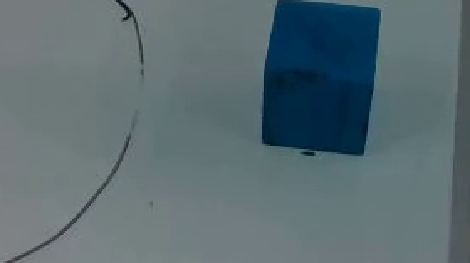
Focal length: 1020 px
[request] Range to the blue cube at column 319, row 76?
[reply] Roughly 445mm.
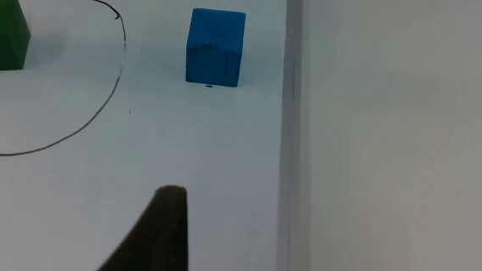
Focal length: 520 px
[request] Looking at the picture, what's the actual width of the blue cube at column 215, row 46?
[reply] Roughly 48mm.
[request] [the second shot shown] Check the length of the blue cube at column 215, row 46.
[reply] Roughly 71mm.
